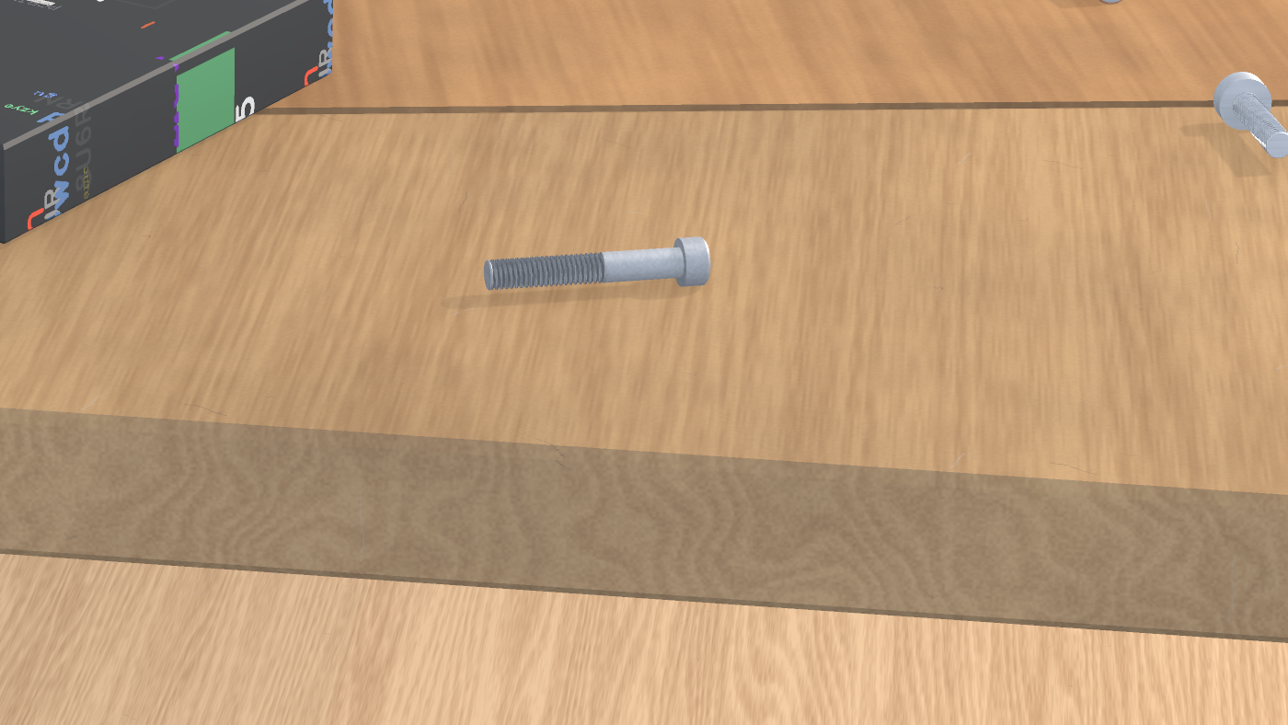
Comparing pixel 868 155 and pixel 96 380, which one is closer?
pixel 96 380

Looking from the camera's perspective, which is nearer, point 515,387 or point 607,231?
point 515,387

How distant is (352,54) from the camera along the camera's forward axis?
0.978 metres

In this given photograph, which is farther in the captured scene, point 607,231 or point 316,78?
point 316,78

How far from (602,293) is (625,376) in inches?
1.56

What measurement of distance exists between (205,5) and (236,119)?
1.01 inches

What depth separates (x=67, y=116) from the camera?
2.882ft

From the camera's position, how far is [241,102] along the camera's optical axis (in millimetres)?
935

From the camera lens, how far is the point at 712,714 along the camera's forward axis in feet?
8.367

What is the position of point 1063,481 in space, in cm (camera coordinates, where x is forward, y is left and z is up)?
(79.3, -7.3, -2.1)

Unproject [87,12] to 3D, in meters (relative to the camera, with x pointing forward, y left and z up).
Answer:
(0.934, 0.114, 0.072)

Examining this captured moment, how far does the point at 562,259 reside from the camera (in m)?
0.859

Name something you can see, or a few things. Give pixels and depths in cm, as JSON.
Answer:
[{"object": "bolt", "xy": [1250, 111], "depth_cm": 95.0}]

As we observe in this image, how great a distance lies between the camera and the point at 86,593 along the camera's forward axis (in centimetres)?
265.8

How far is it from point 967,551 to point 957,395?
3.9cm

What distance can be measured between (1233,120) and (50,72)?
0.249 meters

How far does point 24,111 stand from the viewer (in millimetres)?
878

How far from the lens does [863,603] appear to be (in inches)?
31.60
